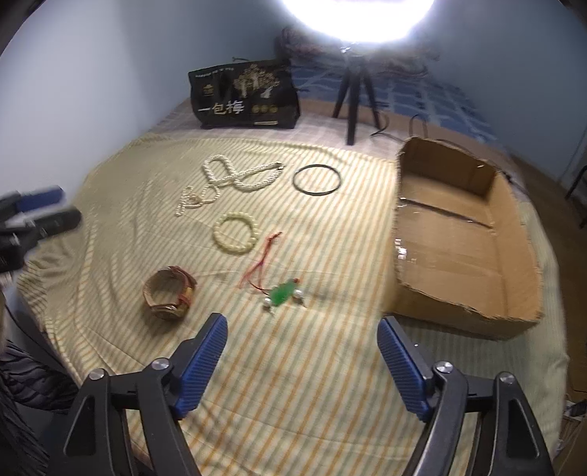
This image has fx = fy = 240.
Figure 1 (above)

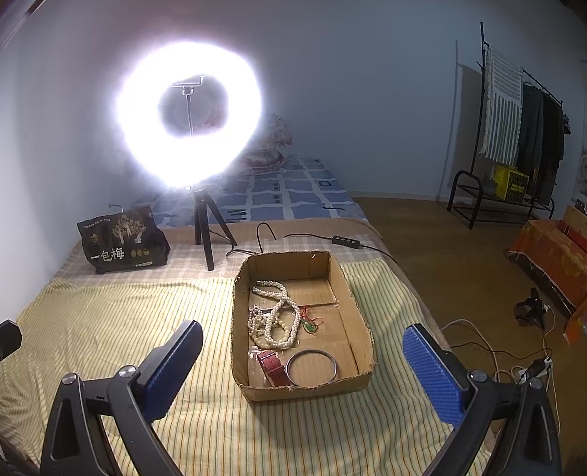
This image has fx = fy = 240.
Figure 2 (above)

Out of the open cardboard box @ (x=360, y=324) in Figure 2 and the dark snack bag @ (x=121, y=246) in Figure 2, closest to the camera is the open cardboard box.
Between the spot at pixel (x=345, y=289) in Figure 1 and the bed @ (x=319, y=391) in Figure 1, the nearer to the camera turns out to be the bed @ (x=319, y=391) in Figure 1.
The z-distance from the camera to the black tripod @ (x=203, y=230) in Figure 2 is 51.5 cm.
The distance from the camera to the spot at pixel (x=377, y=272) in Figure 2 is 48.6 cm.
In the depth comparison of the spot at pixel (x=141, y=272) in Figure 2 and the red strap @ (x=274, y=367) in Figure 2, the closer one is the red strap @ (x=274, y=367) in Figure 2.
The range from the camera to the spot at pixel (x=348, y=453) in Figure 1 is 13.2 cm.
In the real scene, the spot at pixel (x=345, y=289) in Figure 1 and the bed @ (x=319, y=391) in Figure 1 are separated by 10.2 cm, point to point.
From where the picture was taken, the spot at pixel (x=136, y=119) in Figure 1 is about 50.1 cm away.
